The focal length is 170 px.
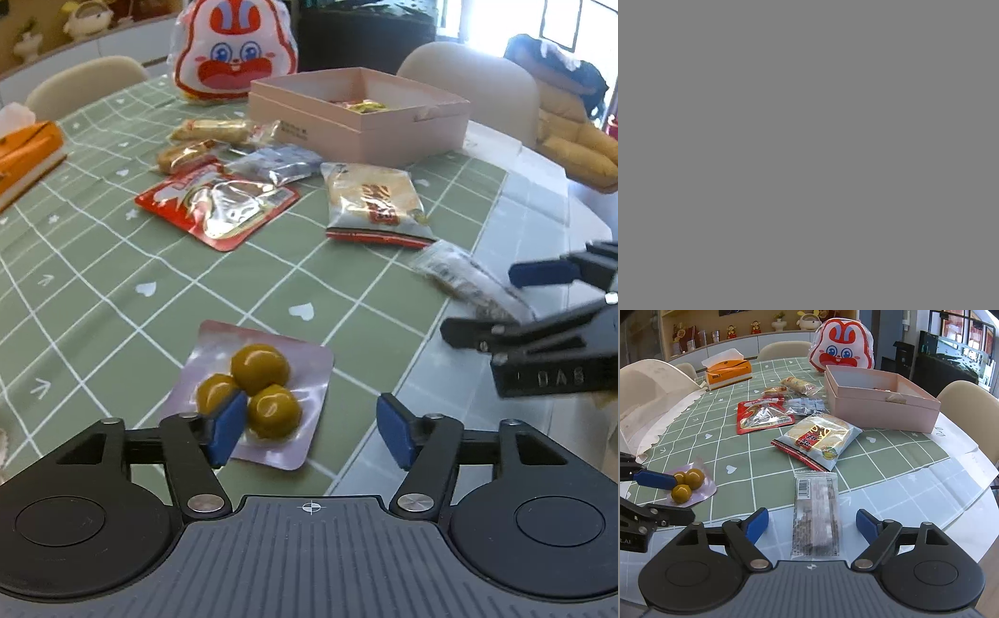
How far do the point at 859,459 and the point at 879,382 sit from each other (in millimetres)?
302

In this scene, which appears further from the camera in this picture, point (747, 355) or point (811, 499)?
point (747, 355)

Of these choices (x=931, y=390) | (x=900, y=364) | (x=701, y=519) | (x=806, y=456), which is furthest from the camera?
(x=900, y=364)

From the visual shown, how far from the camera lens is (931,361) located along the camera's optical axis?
1487 mm

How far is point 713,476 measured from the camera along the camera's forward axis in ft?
0.653

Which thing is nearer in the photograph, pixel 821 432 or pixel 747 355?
pixel 821 432

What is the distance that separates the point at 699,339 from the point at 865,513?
181.4cm

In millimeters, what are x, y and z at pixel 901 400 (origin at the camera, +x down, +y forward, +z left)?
(-113, 246, -146)

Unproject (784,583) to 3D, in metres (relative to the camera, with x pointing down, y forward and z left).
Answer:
(0.034, 0.045, 0.008)

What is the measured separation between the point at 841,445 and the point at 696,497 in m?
0.190

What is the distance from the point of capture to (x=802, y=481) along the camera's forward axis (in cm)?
18.3

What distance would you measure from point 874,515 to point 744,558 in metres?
0.140

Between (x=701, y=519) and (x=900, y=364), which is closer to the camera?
(x=701, y=519)

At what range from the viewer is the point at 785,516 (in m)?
0.164

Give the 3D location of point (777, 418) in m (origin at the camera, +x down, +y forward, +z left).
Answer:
(-0.086, 0.287, 0.058)

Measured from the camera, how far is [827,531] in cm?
13.8

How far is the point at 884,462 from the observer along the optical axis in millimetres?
221

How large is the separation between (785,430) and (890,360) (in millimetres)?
2391

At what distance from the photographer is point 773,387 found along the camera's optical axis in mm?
354

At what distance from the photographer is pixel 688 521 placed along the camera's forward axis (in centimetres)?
13.0

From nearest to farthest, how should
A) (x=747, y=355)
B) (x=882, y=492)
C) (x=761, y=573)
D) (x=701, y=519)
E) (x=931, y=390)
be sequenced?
(x=761, y=573) → (x=701, y=519) → (x=882, y=492) → (x=747, y=355) → (x=931, y=390)

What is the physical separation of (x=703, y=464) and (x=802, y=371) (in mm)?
521

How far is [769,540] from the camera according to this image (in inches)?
5.75
